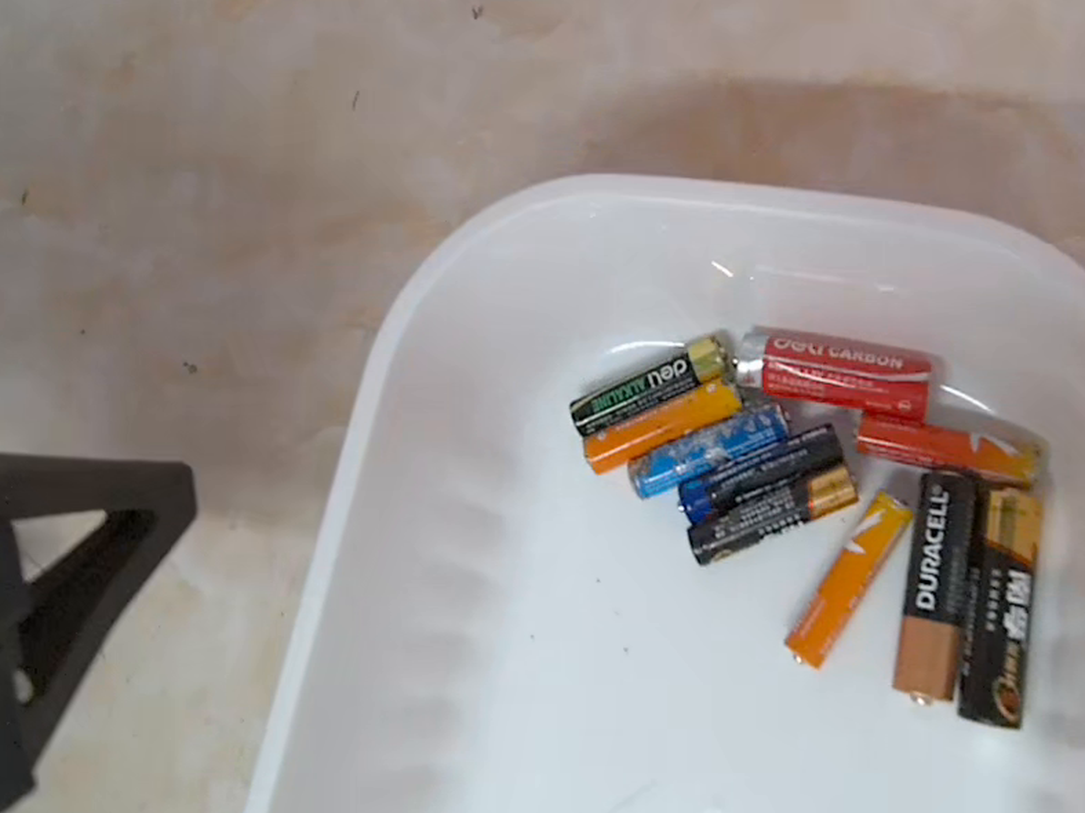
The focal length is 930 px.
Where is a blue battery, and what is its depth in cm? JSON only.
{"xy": [754, 429], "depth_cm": 23.8}
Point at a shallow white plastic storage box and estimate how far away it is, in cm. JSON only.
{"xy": [552, 699], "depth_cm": 24.2}
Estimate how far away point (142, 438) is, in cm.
29.4
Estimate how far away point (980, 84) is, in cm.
26.1
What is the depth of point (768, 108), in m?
0.27
